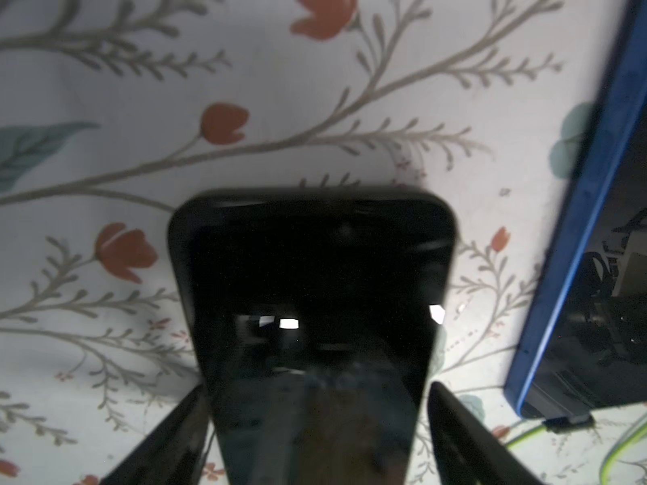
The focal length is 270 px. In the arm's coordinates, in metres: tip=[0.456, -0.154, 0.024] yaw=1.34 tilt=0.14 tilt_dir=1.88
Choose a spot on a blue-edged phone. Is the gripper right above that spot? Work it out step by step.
Blue-edged phone: at (612, 336)
Spot straight below the gripper: (314, 385)
Error right in the image ≈ 0.104 m
Error up in the image ≈ 0.017 m
Image right, in the arm's axes = (cos(yaw), sin(yaw)) = (cos(1.34), sin(1.34)) = (0.229, 0.973)
Image up, in the arm's axes = (-sin(yaw), cos(yaw)) = (-0.973, 0.229)
Move = error right × image right + error up × image up = 0.104 × (0.229, 0.973) + 0.017 × (-0.973, 0.229) = (0.007, 0.105) m
Target = tip + move = (0.456, -0.154) + (0.007, 0.105) = (0.463, -0.049) m
Length of the move = √(0.007² + 0.105²) = 0.105 m
Lined up (within 0.02 m)? 0.105 ≥ 0.02, so no
